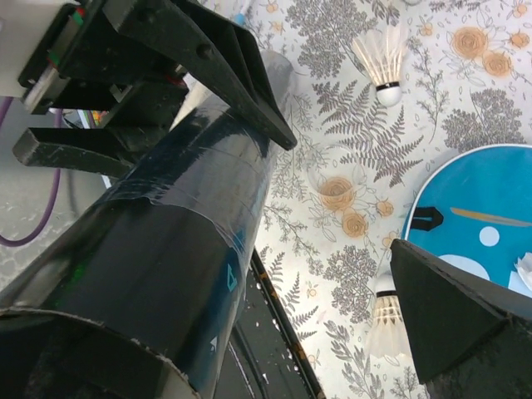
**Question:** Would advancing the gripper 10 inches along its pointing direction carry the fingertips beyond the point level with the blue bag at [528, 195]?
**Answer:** Yep

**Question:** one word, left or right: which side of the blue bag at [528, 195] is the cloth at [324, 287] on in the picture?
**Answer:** left

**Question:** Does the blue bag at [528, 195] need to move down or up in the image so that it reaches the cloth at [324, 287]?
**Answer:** down

